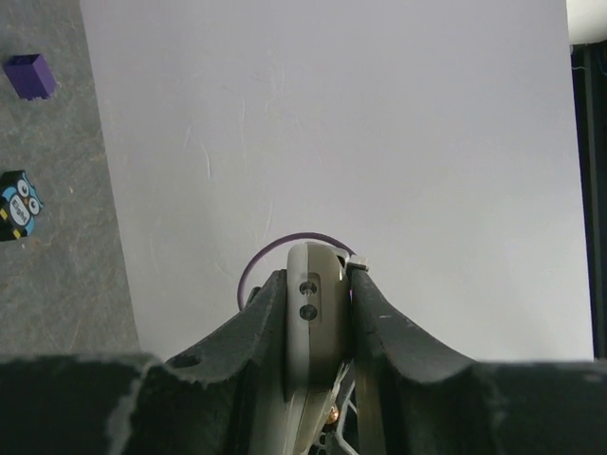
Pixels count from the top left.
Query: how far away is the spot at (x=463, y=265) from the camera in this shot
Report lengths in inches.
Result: 32.5 inches
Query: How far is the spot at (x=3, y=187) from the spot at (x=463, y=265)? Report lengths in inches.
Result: 29.8 inches
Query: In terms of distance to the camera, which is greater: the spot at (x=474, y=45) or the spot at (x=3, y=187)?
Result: the spot at (x=474, y=45)
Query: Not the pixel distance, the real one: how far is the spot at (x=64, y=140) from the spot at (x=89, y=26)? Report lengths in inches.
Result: 11.1 inches
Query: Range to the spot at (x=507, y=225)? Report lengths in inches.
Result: 32.3 inches
